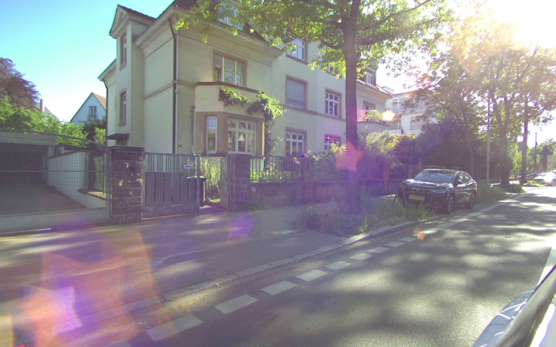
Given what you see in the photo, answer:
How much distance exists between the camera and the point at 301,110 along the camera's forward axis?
18.8 meters

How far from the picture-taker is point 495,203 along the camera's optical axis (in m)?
14.3

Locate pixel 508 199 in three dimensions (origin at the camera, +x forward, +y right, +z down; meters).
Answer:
(15.82, 12.44, 1.37)

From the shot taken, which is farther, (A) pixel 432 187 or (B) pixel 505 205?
(B) pixel 505 205

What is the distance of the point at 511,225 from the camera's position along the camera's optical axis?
27.0 ft

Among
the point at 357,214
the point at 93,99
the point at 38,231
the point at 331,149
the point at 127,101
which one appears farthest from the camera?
the point at 93,99

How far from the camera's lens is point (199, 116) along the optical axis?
1326 centimetres

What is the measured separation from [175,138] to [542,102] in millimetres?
39206

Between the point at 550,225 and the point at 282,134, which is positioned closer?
the point at 550,225

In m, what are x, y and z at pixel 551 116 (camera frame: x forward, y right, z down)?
(31.26, 29.25, -5.87)

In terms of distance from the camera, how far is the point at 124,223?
6.90 meters

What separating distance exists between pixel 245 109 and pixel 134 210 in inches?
325

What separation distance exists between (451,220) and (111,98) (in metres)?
22.4

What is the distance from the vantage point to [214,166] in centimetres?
1281

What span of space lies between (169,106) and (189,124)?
53.2 inches

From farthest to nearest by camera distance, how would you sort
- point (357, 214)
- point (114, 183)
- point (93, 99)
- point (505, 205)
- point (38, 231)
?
point (93, 99)
point (505, 205)
point (357, 214)
point (114, 183)
point (38, 231)

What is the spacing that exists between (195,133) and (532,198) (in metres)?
19.2

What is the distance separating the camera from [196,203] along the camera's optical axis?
34.2ft

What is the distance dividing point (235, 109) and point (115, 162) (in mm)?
7609

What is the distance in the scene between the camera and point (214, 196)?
11.8 metres

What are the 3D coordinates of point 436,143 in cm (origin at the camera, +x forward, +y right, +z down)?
(2672, 1449, -266)

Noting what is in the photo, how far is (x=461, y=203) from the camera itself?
37.1 ft
